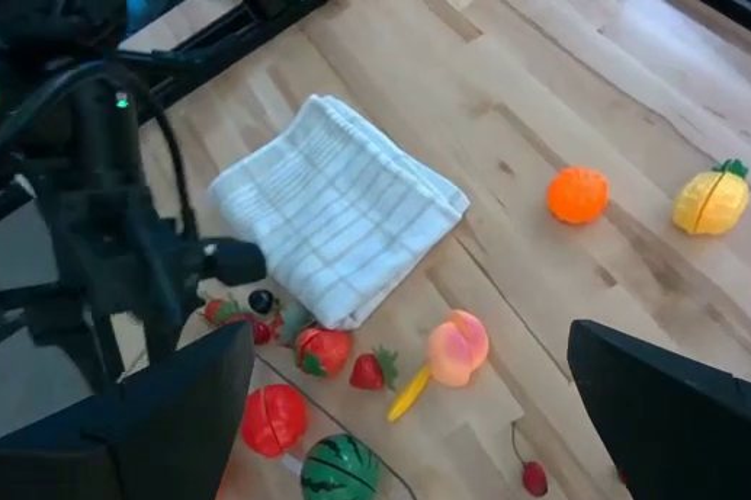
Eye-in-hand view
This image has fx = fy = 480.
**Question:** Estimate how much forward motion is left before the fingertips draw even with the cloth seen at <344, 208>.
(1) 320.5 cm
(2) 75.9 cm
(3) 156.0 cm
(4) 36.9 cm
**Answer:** (4)

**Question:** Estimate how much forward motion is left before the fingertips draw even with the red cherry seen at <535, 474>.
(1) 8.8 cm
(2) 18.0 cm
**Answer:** (2)

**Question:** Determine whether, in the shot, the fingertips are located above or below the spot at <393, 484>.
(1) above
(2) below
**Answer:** (1)

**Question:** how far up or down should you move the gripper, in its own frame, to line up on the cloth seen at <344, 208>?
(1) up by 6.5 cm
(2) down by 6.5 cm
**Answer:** (2)

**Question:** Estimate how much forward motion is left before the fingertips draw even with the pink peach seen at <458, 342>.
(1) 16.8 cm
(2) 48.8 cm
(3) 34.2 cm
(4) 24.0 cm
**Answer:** (4)

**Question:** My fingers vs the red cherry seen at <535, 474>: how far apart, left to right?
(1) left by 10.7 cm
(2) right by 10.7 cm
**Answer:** (2)

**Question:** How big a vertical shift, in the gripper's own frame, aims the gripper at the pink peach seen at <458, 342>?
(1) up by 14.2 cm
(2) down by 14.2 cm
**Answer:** (2)

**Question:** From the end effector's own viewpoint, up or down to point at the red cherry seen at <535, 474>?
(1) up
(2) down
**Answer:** (2)

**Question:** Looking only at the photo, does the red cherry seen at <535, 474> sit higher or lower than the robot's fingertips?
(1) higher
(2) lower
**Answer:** (2)

